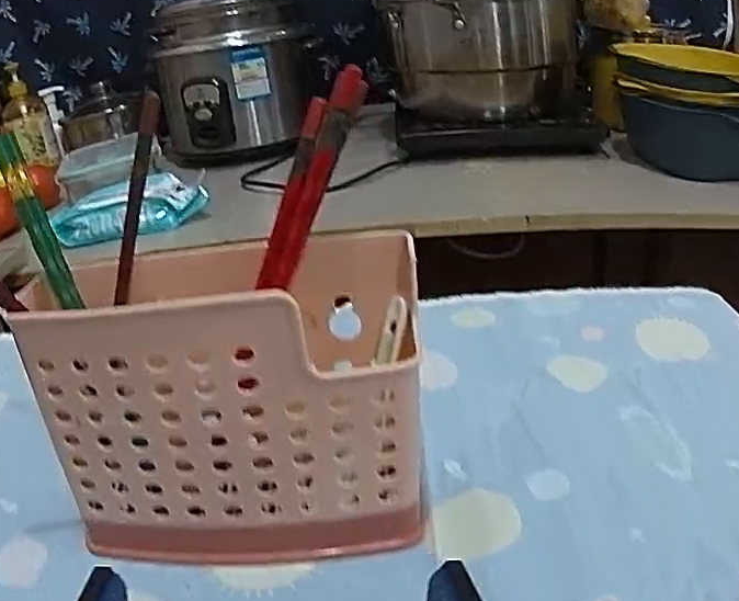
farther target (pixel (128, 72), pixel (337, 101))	Pixel (128, 72)
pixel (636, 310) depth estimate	53.0cm
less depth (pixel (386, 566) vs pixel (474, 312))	Pixel (386, 566)
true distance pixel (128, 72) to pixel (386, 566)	118.1cm
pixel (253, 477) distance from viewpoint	30.5cm
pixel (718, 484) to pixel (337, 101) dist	28.8cm
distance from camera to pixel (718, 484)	34.4cm
